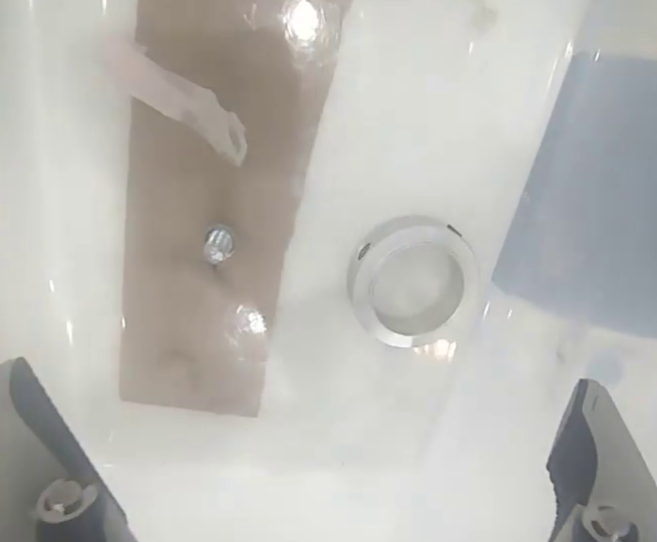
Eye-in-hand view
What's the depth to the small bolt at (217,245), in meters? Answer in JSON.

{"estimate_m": 0.184}

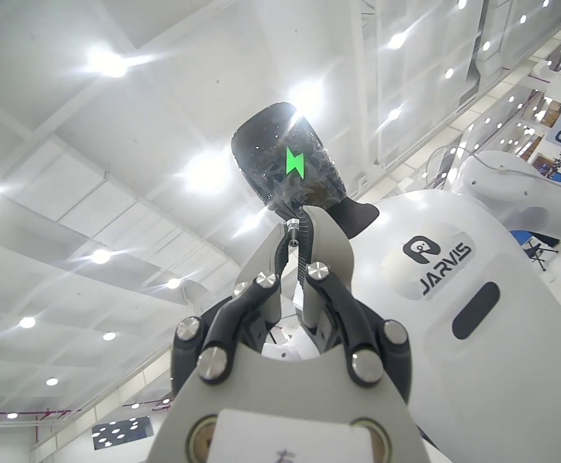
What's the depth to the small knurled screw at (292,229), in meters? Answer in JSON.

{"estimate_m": 0.117}

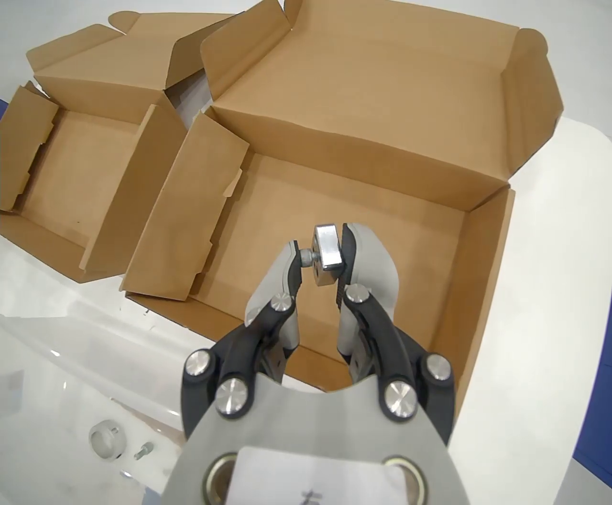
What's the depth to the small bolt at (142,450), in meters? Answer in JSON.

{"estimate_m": 0.249}

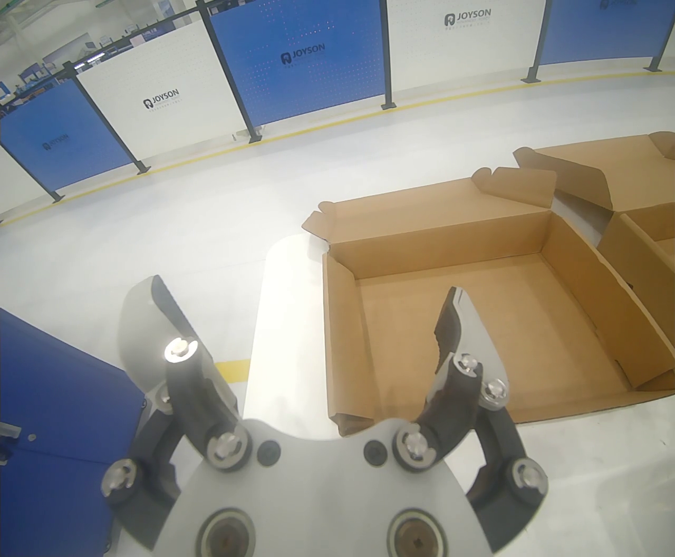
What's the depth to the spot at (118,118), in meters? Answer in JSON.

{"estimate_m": 2.671}

